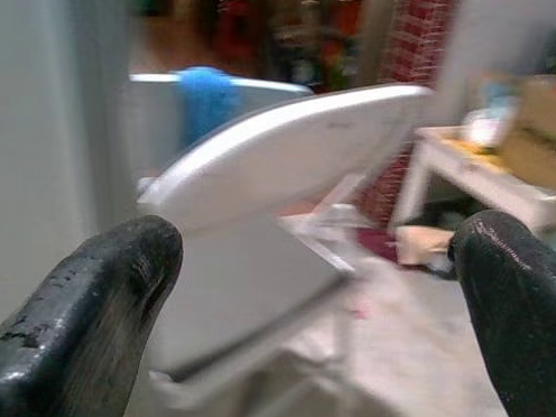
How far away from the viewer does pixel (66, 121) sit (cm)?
approx. 29.3 cm
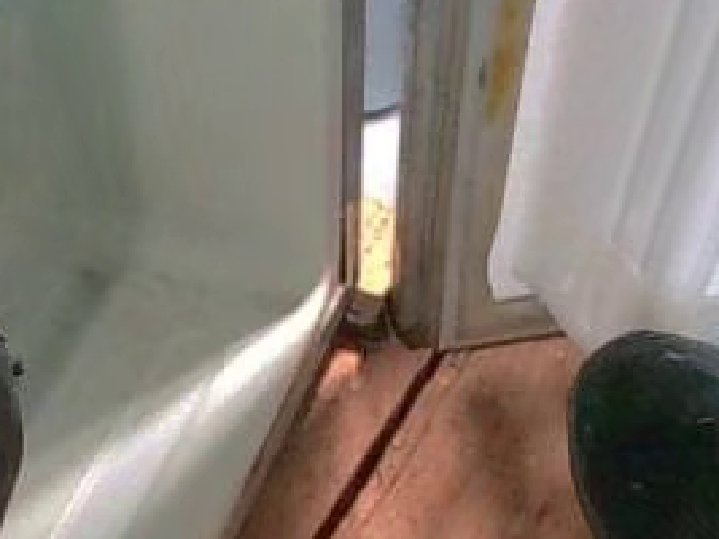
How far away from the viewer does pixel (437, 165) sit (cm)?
approx. 38.0 cm
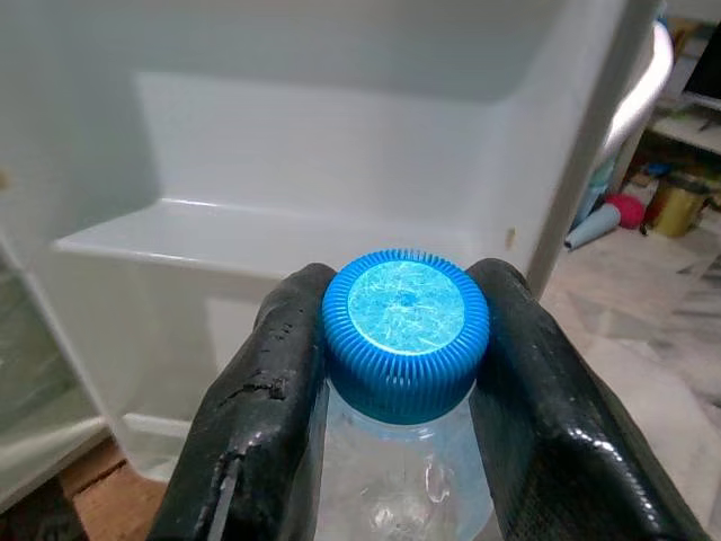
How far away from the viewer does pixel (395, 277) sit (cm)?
approx. 8.5 cm
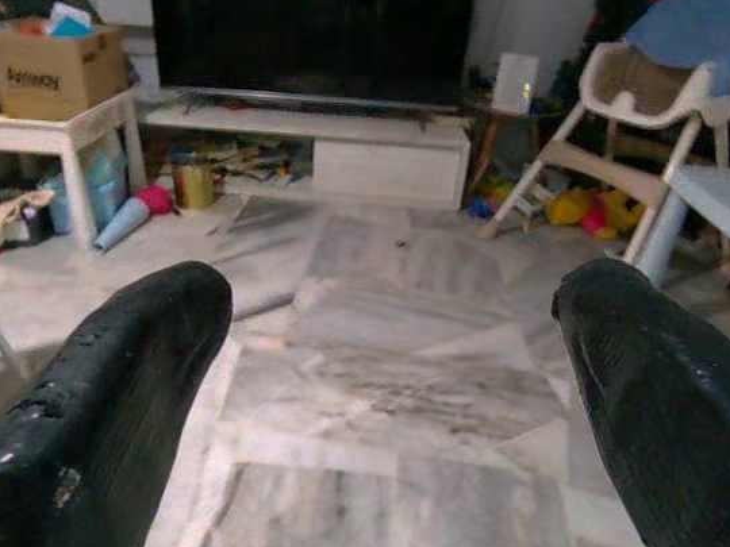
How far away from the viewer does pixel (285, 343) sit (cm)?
approx. 137.5 cm
